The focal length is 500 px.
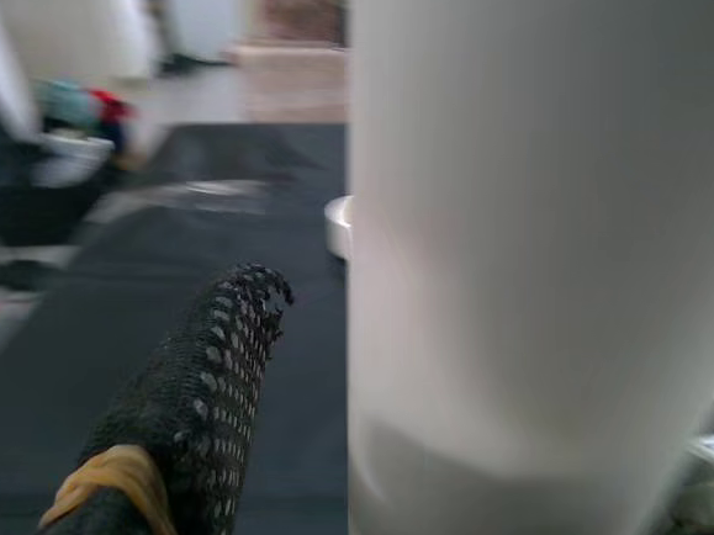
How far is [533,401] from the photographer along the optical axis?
62 millimetres

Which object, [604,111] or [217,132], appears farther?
[217,132]

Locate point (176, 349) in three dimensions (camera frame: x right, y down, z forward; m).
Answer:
(-0.025, 0.011, 0.067)

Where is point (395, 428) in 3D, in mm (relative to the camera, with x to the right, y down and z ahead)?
(5, 21, 66)

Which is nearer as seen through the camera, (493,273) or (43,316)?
(493,273)

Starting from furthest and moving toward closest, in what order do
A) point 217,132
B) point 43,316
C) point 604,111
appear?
point 217,132 → point 43,316 → point 604,111

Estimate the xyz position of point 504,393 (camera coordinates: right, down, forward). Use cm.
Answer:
(1.8, 1.6, 6.3)

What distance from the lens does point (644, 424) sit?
6.1cm

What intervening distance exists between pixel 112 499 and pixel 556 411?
5.9 cm

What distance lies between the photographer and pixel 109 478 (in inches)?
2.63

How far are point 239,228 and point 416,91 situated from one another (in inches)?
17.59

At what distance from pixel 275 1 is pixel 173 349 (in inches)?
42.40

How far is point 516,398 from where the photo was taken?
0.063m

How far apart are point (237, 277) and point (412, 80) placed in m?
0.048

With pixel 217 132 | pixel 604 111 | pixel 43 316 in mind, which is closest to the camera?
pixel 604 111

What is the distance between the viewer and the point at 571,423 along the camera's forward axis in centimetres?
6.3

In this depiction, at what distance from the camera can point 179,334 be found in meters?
0.070

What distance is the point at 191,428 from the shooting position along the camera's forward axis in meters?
0.065

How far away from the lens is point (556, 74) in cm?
4.8

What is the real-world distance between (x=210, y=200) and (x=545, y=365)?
1.687 ft

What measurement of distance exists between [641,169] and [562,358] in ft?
0.077

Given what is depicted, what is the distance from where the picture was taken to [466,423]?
62 millimetres

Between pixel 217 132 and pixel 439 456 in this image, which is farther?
pixel 217 132
